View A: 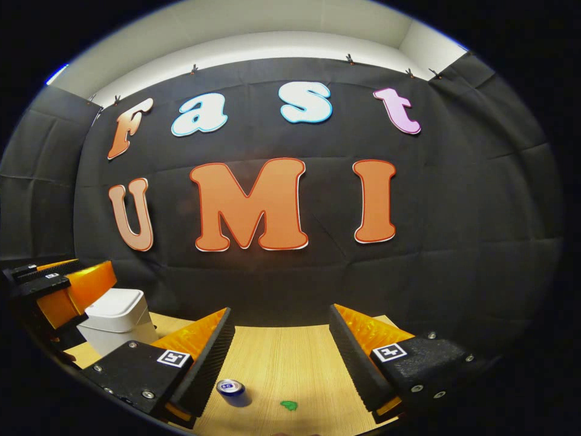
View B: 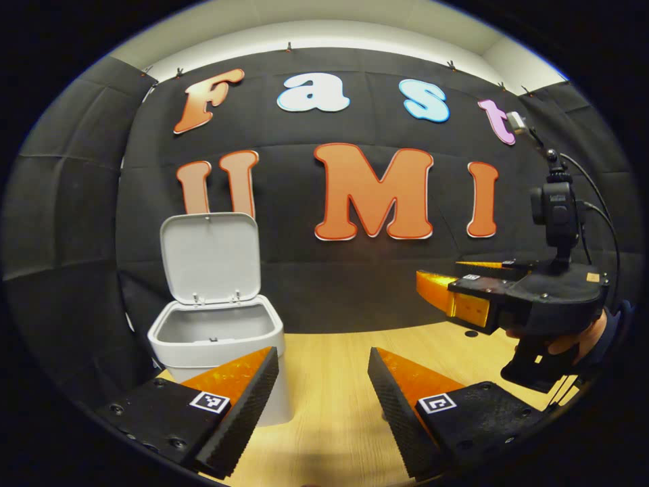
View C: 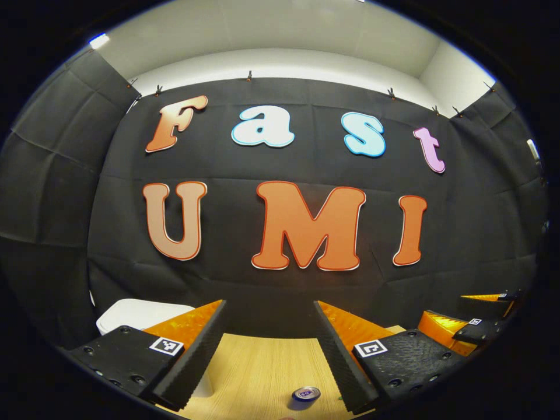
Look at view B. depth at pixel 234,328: 483 millimetres
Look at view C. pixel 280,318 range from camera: 645 millimetres
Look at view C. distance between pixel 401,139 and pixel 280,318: 1043 millimetres
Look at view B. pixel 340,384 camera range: 495 millimetres
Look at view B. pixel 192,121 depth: 635 millimetres
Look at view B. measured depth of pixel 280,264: 733 millimetres
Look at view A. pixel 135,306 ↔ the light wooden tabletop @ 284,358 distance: 452 millimetres
